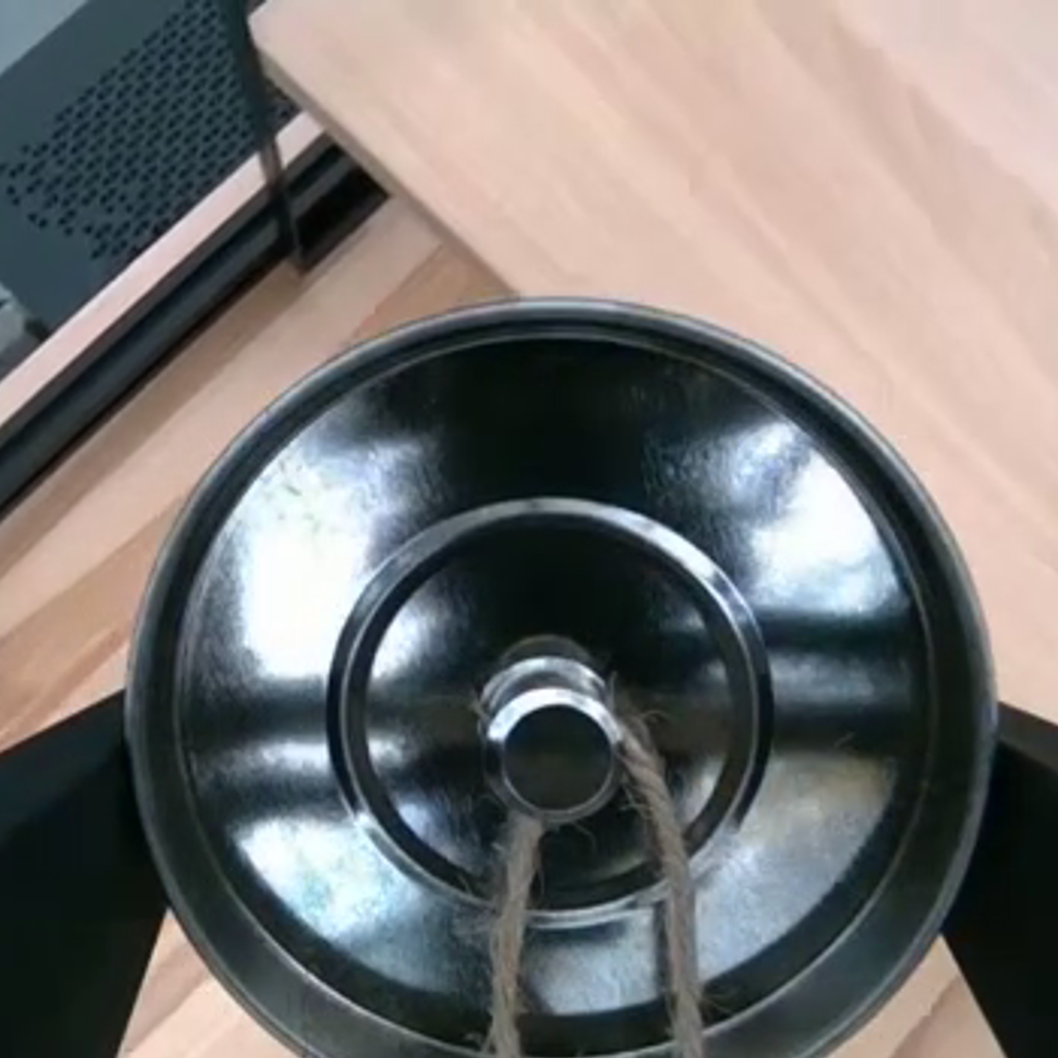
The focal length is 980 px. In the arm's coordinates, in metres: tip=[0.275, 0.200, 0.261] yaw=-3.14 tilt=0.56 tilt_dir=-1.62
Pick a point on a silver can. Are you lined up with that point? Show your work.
Silver can: at (560, 733)
Spot straight below the gripper: (545, 724)
Offset right in the image: about -0.003 m
Offset up in the image: about -0.002 m
Image right, in the arm's axes = (cos(yaw), sin(yaw)) = (cos(-3.14), sin(-3.14)) = (-1.000, -0.002)
Image up, in the arm's axes = (-sin(yaw), cos(yaw)) = (0.002, -1.000)
Move = offset right * image right + offset up * image up = -0.003 * (-1.000, -0.002) + (-0.002) * (0.002, -1.000) = (0.003, 0.002) m
Goal = tip + move = (0.275, 0.200) + (0.003, 0.002) = (0.278, 0.202) m
Length of the move = sqrt(0.003^2 + 0.002^2) = 0.004 m
Lined up (within 0.02 m)? 0.004 < 0.02, so yes
